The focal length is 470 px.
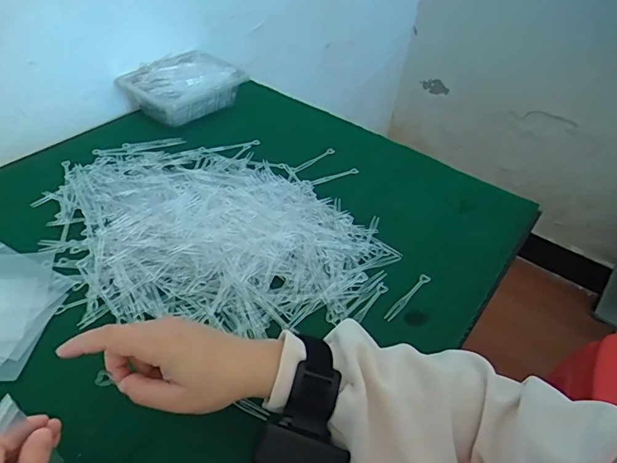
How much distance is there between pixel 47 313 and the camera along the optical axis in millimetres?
464

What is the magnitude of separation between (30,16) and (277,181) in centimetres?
40.7

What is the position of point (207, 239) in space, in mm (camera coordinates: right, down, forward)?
(-111, 8, 511)

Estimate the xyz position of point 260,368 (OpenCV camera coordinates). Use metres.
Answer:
(-0.037, 0.106, 0.360)

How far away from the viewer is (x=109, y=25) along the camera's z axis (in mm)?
700

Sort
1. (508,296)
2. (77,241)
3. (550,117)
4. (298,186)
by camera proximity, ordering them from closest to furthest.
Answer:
(77,241), (298,186), (550,117), (508,296)

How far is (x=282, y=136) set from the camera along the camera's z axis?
2.777 ft

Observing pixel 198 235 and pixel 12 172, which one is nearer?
pixel 198 235

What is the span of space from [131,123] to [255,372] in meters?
0.532

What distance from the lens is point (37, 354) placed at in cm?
42.9

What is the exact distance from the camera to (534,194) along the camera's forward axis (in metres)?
1.660

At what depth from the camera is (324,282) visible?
0.512 meters

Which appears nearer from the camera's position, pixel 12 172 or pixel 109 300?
pixel 109 300

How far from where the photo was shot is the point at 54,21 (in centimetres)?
65.1

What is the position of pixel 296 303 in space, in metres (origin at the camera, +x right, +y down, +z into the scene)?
(-0.013, 0.077, 0.494)

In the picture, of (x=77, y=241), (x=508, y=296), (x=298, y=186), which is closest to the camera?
(x=77, y=241)

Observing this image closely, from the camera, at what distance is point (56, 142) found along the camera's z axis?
0.676 meters

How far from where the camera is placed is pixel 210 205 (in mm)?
551

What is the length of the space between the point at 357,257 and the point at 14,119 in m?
0.500

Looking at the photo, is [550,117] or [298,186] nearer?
[298,186]

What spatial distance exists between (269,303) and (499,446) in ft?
0.809

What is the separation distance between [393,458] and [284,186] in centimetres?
36.7

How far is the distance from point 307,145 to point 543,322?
1045mm
